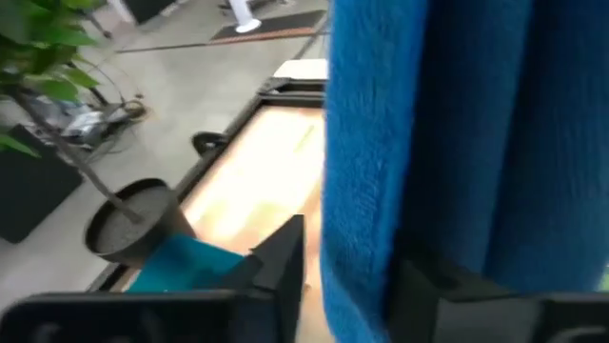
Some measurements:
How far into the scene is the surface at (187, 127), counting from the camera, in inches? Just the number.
101.1
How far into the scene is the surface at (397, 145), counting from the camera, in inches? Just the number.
2.7
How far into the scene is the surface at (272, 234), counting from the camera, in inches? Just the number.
3.4
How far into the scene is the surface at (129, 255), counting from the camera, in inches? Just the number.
14.2
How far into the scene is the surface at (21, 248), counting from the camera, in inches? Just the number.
82.7
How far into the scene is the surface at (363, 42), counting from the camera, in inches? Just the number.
2.6
